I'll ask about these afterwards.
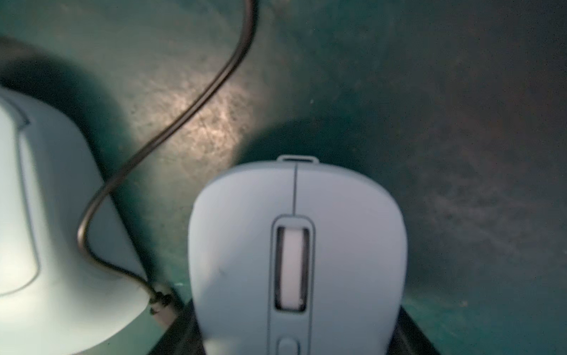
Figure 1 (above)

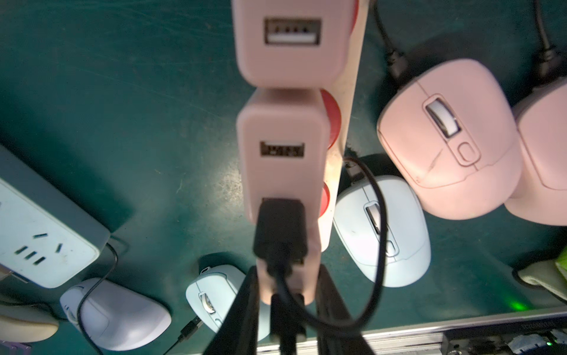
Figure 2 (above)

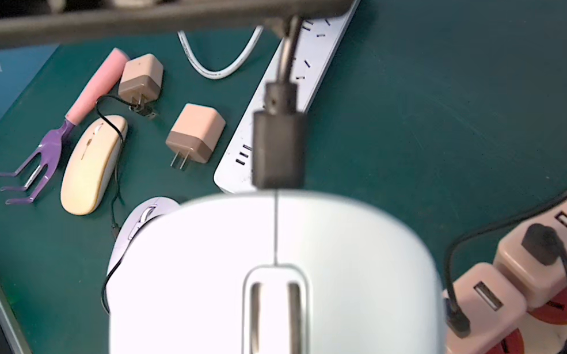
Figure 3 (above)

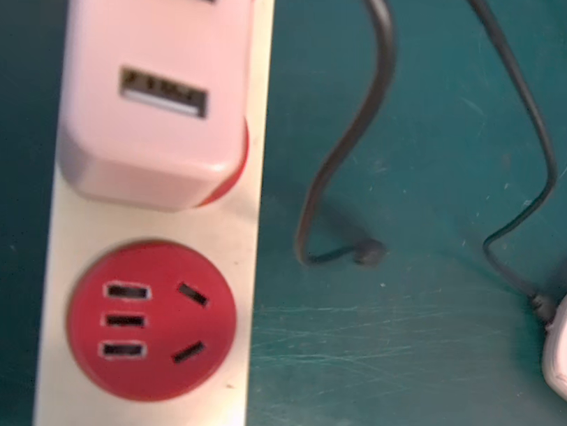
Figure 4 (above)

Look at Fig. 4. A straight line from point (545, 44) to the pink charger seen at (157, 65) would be nine inches long.
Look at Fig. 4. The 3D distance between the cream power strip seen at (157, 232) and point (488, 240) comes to six inches.
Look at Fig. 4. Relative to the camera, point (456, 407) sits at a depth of seven inches.
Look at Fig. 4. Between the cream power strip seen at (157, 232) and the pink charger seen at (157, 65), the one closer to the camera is the pink charger.
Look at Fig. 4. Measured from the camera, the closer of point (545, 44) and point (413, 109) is point (413, 109).
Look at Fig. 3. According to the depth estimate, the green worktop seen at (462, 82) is twelve inches from the camera.
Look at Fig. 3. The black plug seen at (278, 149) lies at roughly three inches from the camera.
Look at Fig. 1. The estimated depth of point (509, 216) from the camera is three inches.
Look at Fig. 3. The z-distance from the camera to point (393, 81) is thirteen inches.
